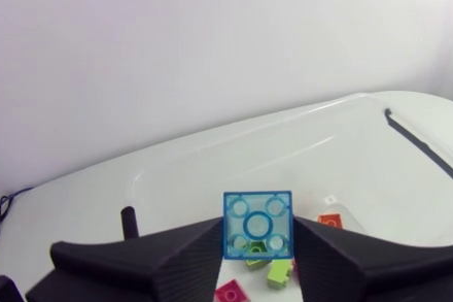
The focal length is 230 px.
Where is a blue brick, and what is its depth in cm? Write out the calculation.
Location: (257, 226)
Edges: (257, 192), (257, 260)
Size in the image = 260 - 192 = 68 px
Real size ≈ 3.1 cm
Distance = focal length * real size / size in the image = 230 * 3.1 / 68 = 10.5 cm
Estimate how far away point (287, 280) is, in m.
0.270
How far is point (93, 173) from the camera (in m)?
0.431
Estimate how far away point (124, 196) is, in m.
0.384
